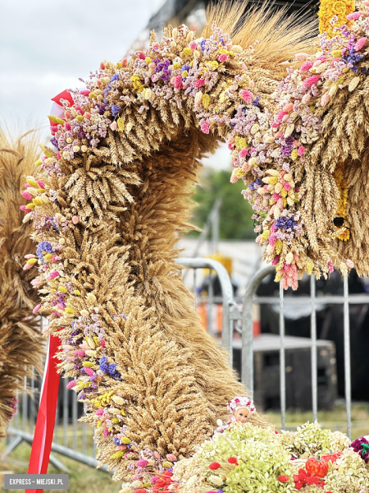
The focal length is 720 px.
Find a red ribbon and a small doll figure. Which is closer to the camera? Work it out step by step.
Red ribbon: at (45, 416), depth ≈ 227.7 cm
Small doll figure: at (237, 412), depth ≈ 199.2 cm
Compare the depths: 199.2 < 227.7
Closer to the camera: small doll figure
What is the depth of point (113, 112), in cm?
207.4
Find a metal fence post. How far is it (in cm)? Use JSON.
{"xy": [347, 356], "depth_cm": 277.7}
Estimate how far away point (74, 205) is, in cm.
211.8
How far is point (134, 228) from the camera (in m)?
2.204
